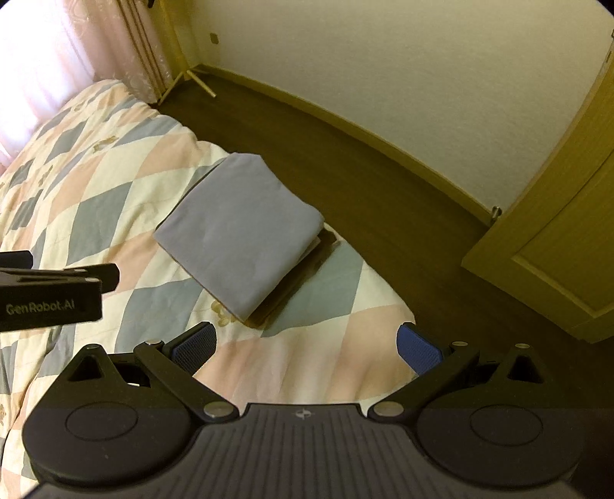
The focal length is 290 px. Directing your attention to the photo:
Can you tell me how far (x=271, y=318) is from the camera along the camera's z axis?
15.74 inches

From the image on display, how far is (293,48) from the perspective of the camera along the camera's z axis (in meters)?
1.119

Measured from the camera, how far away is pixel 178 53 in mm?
1387

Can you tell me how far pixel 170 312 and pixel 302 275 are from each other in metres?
0.211

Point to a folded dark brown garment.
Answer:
[302,272]

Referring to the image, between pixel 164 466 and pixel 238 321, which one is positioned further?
pixel 238 321

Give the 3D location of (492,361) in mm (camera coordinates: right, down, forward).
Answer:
(63, 33, 79)

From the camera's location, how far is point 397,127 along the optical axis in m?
1.151

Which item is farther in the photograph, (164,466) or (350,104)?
(350,104)

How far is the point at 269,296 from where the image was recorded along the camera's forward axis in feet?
1.289

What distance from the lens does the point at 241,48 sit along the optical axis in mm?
1314

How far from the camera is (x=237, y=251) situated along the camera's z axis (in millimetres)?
383

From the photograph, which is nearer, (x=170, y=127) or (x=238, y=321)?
(x=238, y=321)

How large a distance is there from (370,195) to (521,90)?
793mm

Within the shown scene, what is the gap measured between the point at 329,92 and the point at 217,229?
117.5 cm

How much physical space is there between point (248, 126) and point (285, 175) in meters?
0.437

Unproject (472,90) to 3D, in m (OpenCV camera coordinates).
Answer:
(0.575, -0.602, 0.754)

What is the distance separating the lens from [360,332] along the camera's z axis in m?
0.376
